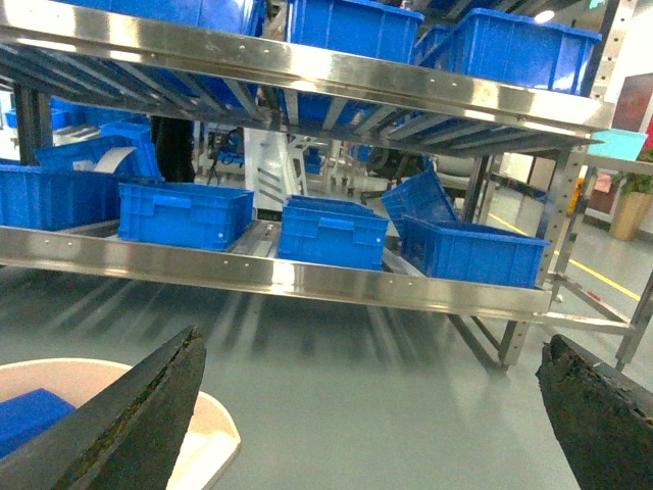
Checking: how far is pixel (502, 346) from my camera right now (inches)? 59.9 inches.
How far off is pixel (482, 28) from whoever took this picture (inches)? 41.7 inches.
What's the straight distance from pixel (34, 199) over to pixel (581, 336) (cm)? 210.2 centimetres.
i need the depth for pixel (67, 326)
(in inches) 52.8 inches.
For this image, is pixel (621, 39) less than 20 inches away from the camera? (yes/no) No.
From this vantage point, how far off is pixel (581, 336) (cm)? 179.4 centimetres.
